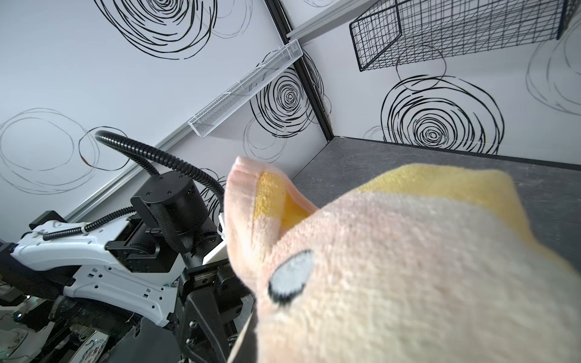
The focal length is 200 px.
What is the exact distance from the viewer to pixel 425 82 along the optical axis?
539mm

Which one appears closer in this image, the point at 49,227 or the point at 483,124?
the point at 49,227

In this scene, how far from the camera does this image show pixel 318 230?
0.064 metres

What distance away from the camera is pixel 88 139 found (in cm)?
55.9

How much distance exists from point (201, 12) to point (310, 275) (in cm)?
81.0

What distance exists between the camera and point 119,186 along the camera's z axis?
1.969ft

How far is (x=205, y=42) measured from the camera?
0.649 metres

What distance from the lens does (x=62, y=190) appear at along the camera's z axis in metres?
0.556

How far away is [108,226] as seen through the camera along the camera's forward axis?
0.308 meters

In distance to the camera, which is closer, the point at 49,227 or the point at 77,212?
the point at 49,227

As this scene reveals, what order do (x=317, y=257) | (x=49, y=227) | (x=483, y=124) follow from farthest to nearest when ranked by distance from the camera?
(x=483, y=124) → (x=49, y=227) → (x=317, y=257)

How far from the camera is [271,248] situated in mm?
81

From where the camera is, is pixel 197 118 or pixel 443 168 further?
pixel 197 118

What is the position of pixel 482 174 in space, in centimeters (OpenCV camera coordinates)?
(6.0, -0.2, 6.1)

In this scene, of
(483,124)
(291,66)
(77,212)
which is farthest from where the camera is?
(291,66)

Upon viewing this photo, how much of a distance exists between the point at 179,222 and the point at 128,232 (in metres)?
0.117

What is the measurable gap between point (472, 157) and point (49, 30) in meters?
1.072

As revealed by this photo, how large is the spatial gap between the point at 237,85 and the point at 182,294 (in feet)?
2.014

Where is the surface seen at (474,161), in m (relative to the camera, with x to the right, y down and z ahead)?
(0.470, -0.046, 0.502)

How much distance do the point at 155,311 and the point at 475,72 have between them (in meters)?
0.842

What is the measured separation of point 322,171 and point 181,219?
619 millimetres

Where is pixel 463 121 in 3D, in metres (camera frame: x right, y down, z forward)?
(0.461, -0.144, 0.523)

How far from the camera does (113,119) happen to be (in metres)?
0.576
